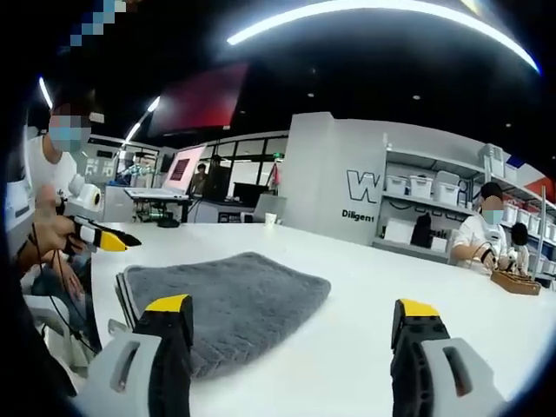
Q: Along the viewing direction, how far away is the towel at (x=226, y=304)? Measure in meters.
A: 0.231 m.
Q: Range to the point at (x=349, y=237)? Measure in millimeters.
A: 2769 mm.
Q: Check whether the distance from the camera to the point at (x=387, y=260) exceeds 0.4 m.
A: Yes.
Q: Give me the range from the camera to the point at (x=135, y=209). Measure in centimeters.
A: 340.6 cm.
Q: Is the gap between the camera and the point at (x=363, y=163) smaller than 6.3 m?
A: Yes.
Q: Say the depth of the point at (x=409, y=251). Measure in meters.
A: 2.088 m.
